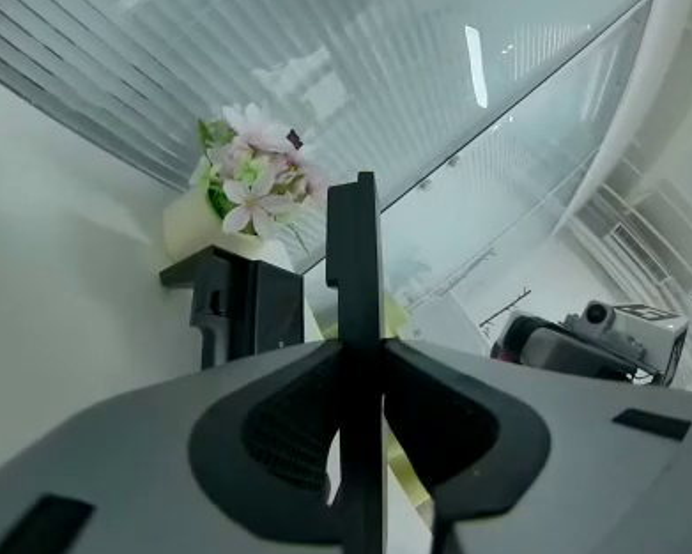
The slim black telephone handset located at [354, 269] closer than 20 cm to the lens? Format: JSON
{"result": true}
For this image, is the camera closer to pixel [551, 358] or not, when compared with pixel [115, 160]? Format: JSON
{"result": true}
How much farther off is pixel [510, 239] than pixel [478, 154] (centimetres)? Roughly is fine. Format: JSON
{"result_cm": 113}
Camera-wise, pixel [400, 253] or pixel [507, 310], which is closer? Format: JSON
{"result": "pixel [400, 253]"}
